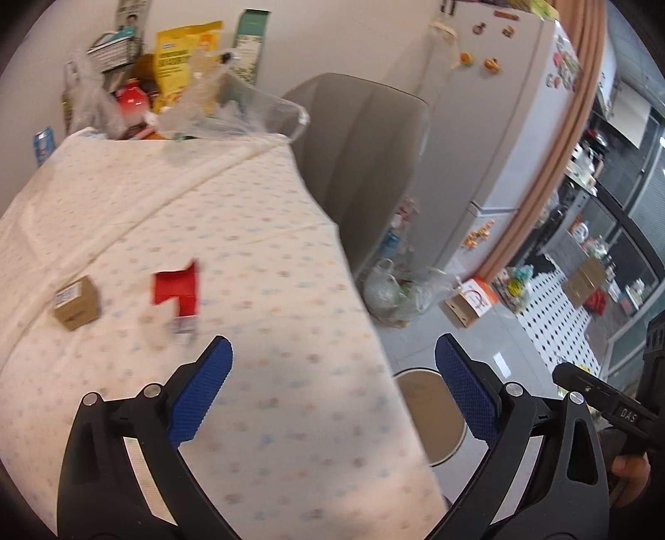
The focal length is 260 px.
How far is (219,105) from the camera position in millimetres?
411

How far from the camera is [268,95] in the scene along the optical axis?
0.380m

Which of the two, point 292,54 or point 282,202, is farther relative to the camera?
point 292,54

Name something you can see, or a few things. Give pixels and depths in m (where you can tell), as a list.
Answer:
- counter [258, 258]: 0.247 m
- small box [77, 303]
- red wrapper [177, 287]: 0.193 m

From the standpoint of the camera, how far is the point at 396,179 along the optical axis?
523 millimetres

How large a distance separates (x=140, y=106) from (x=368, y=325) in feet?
2.423

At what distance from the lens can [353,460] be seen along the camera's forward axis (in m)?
0.137

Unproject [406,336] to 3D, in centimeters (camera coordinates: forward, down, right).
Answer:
(109.1, 31.7, 33.6)

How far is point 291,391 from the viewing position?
16.6 centimetres

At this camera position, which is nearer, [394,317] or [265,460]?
[265,460]

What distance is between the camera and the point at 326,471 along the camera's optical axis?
12.9cm

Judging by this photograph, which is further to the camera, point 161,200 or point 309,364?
point 161,200

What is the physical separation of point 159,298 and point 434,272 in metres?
1.008

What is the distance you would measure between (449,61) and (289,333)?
1.127 metres

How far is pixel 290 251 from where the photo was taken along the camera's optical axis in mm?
262

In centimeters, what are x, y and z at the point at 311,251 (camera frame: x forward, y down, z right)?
(26.9, -1.6, -2.1)

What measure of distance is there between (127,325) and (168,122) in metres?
0.279

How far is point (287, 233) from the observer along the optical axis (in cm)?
28.1
